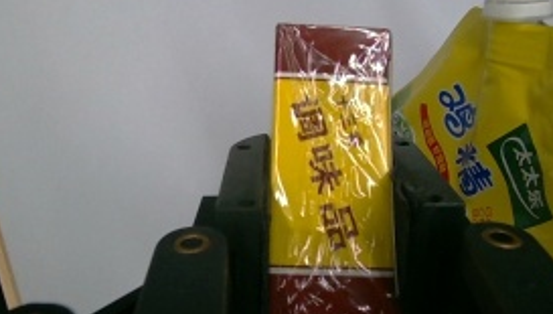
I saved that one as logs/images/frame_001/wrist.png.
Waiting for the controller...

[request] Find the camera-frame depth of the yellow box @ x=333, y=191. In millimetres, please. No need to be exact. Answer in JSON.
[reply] {"value_mm": 89}
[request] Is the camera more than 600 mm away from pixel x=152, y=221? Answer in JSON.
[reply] {"value": false}
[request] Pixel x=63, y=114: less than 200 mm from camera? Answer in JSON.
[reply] {"value": false}
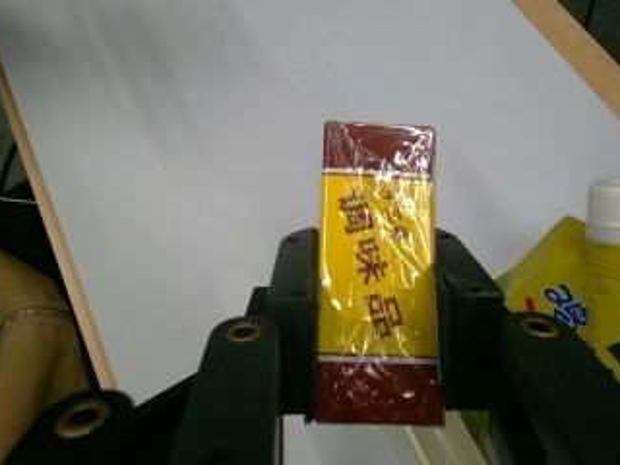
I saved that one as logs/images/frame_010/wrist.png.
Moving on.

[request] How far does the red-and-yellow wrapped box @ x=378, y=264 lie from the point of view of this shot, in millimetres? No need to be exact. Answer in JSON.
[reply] {"value_mm": 90}
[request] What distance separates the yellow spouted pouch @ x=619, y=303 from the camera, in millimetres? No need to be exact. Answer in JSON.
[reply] {"value_mm": 154}
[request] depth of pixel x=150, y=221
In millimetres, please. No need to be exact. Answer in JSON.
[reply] {"value_mm": 351}
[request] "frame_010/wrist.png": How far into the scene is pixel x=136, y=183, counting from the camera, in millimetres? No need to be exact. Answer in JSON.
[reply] {"value_mm": 363}
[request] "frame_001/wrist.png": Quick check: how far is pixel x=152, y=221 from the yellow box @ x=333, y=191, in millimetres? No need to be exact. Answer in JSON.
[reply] {"value_mm": 230}
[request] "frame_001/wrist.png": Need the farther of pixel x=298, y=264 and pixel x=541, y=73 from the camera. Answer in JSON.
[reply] {"value": "pixel x=541, y=73"}
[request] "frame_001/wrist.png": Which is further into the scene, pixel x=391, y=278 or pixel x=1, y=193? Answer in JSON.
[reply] {"value": "pixel x=1, y=193"}
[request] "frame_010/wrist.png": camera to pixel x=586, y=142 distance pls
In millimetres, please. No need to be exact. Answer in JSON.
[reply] {"value_mm": 391}
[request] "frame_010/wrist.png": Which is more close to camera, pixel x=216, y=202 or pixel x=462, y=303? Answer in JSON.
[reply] {"value": "pixel x=462, y=303"}
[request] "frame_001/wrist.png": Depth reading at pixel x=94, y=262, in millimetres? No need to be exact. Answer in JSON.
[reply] {"value_mm": 287}
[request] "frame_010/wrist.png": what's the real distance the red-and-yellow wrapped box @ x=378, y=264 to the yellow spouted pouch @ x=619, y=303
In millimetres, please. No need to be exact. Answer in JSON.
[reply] {"value_mm": 123}
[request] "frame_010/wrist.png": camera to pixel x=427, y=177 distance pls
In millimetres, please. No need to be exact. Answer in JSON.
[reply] {"value_mm": 94}
